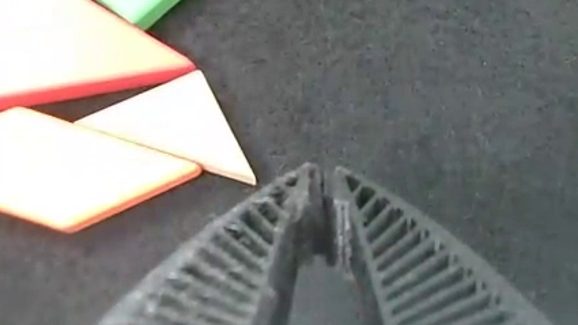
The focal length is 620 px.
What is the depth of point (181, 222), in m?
0.156
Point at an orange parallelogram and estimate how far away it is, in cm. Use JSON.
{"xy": [53, 165], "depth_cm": 15.1}
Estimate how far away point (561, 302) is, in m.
0.161
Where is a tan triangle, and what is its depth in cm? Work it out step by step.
Pixel: (176, 124)
Edge pixels: (166, 153), (195, 71)
Size in the image = √((195 − 166)² + (153 − 71)²) = 87 px
Real size ≈ 2.3 cm
Depth = focal length × real size / size in the image = 620 × 2.3 / 87 = 16.4 cm
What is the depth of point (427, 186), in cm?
16.8
